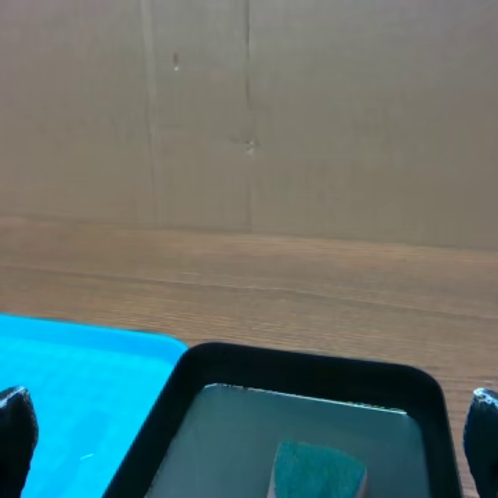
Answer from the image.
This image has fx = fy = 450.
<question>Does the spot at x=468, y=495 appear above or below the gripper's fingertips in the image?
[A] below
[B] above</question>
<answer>A</answer>
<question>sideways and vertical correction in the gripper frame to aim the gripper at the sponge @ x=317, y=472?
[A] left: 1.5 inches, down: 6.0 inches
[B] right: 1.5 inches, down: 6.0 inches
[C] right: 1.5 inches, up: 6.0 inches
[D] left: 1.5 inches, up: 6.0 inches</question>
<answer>B</answer>
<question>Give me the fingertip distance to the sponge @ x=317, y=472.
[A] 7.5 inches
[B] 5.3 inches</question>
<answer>A</answer>
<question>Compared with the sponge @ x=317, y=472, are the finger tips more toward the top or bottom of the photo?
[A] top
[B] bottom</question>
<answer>A</answer>
